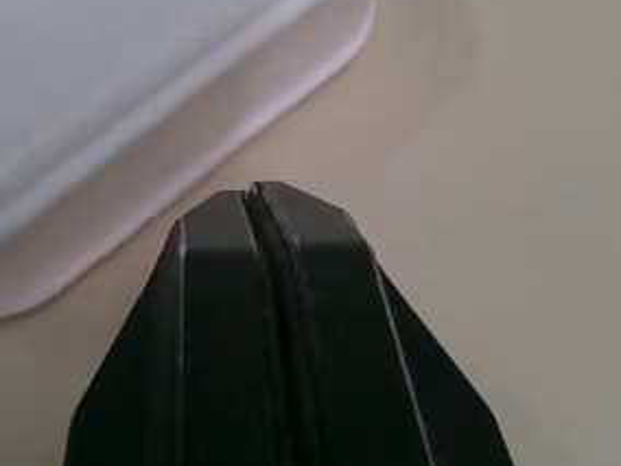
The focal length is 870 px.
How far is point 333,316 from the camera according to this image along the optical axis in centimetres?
6.7

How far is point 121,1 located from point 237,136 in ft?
0.09

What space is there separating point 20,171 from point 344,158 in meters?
0.05

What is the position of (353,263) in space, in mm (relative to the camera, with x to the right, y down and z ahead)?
(3, 2, 72)

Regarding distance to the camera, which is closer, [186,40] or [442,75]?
[186,40]

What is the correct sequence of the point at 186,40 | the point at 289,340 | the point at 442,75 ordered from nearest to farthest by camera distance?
the point at 289,340 → the point at 186,40 → the point at 442,75

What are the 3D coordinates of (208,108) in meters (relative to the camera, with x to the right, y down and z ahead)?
(-0.012, -0.014, 0.098)

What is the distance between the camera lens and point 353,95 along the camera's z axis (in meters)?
0.12

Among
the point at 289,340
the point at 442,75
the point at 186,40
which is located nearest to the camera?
the point at 289,340

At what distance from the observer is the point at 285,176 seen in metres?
0.12

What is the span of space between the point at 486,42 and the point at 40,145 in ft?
0.23

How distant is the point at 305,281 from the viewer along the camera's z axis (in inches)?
2.71

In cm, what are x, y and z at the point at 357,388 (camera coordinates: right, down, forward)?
(0.3, 1.1, 6.3)

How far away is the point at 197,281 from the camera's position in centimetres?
6.9

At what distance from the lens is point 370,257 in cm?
7.4

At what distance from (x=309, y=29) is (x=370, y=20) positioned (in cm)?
1.9

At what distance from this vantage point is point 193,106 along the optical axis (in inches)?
3.70

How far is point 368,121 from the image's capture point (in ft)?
0.39

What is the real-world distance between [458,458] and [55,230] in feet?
0.16

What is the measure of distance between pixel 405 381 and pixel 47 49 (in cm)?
5.1

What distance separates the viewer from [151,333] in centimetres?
6.7

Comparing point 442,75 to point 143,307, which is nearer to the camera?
point 143,307
